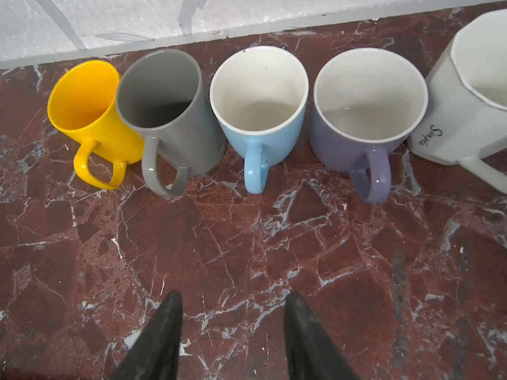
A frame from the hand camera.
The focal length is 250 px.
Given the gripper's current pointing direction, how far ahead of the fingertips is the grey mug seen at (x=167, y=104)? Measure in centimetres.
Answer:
20.9 centimetres.
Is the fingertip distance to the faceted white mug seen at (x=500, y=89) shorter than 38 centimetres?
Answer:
Yes.
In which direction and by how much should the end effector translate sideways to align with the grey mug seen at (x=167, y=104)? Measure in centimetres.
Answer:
6.4 centimetres left.
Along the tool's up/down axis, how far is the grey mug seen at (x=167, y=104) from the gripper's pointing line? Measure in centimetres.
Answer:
1.4 centimetres up.
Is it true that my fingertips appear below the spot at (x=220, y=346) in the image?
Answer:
No.
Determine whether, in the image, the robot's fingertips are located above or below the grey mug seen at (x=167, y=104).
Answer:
Below.
